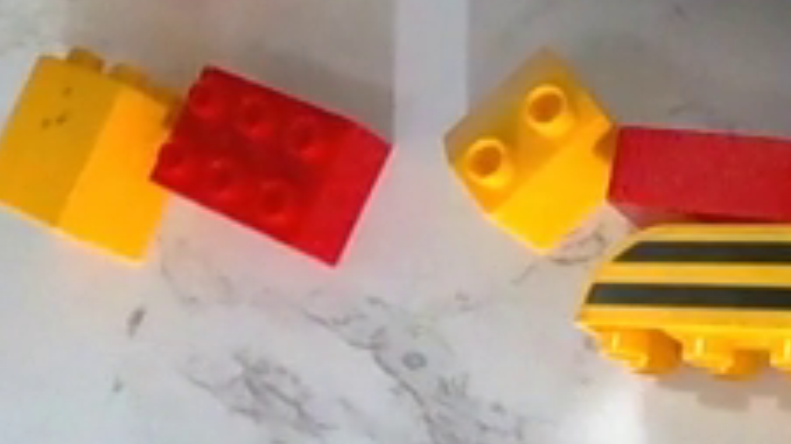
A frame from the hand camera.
**Question:** What gripper opening do I need for the yellow brick @ column 533, row 145 (inches)?
**Answer:** 1.2 inches

**Question:** What's the distance from my viewpoint to the red brick @ column 264, row 166 (inches)?
**Answer:** 12.4 inches

